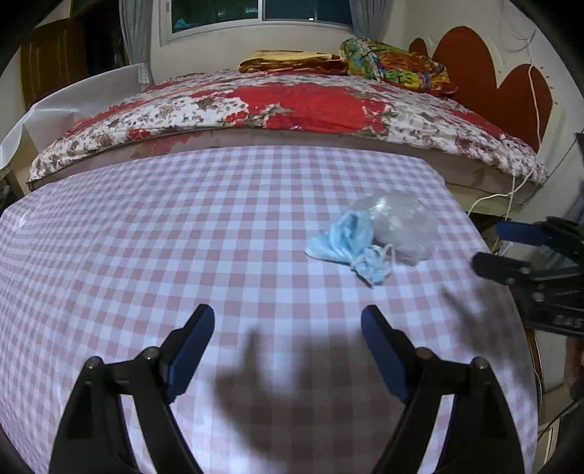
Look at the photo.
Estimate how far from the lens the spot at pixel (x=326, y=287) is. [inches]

About 7.8in.

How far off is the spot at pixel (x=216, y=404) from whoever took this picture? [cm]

About 13.0cm.

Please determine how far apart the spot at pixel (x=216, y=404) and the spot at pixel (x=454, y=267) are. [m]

About 0.273m.

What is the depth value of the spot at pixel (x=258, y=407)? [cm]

About 13.1cm.

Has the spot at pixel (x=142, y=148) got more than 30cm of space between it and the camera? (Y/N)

Y.

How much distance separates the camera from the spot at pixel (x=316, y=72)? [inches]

About 29.9in.

